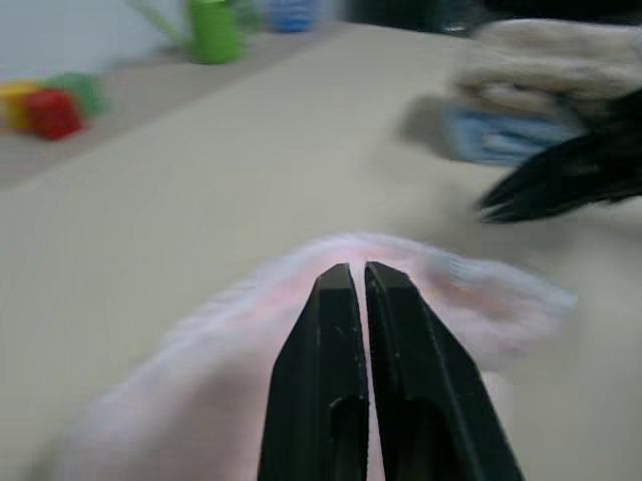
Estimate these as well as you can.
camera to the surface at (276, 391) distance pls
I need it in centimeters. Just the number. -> 6.2
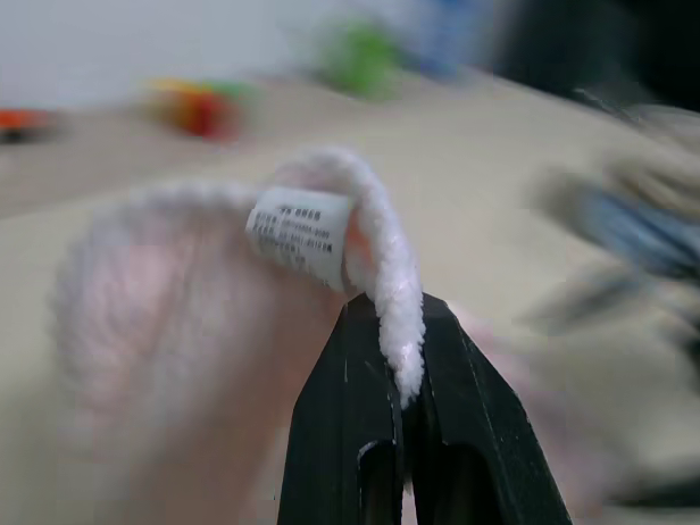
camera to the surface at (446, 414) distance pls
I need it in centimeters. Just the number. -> 6.0
